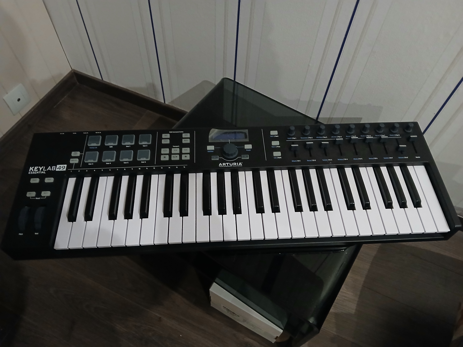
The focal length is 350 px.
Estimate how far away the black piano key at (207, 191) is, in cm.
63.3
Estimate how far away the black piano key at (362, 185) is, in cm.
64.7
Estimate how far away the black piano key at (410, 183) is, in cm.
65.2
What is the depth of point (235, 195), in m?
0.631
